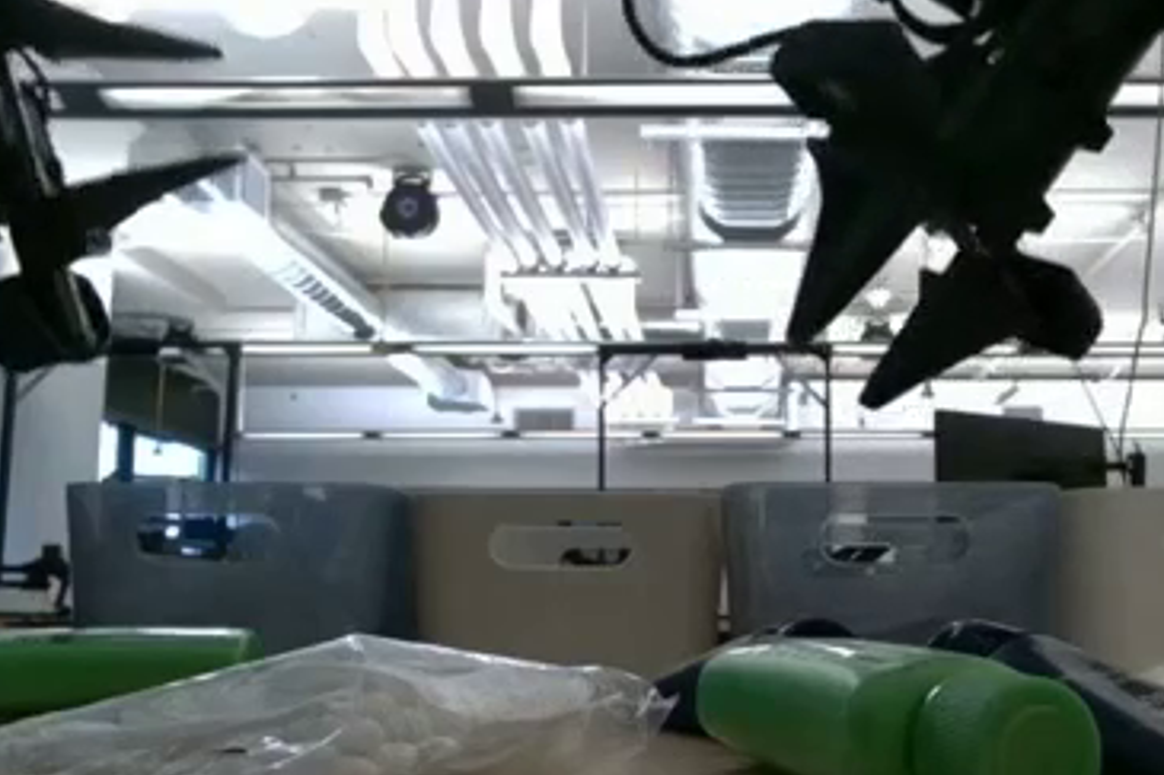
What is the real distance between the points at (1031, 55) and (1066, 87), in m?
0.018
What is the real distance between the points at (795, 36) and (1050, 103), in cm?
10.2
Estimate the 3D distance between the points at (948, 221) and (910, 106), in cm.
7.5
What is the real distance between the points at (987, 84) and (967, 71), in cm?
1.5
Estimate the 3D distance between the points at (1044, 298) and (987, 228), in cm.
6.3
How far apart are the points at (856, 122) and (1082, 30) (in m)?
0.097
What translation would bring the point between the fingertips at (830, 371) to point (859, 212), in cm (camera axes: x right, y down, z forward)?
0.8, -5.8, -2.8
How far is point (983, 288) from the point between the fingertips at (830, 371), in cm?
7.5
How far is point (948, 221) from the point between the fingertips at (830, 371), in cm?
7.8
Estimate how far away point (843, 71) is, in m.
0.348
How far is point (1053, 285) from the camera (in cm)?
44.8
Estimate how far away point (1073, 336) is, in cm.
45.0
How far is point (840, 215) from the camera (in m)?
0.406
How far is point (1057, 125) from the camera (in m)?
0.402
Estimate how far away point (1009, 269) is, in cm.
45.1
